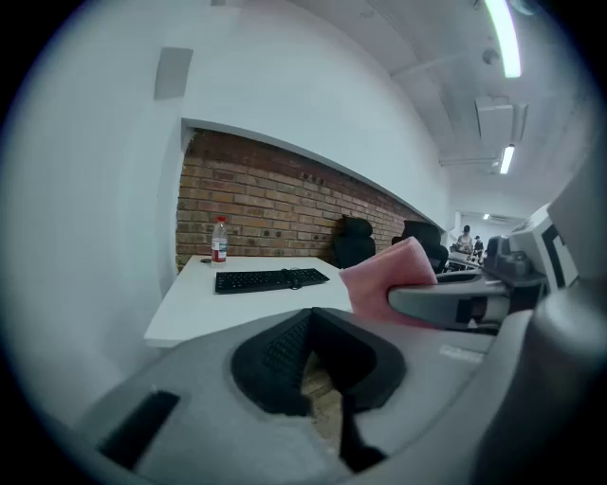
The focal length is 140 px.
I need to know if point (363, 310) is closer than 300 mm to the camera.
yes
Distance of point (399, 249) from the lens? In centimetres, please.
12.8 cm
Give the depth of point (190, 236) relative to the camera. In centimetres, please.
64.7 cm
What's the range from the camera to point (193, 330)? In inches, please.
9.3 in
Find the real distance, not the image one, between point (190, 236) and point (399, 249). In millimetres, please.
889 mm
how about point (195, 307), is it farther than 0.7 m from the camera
no
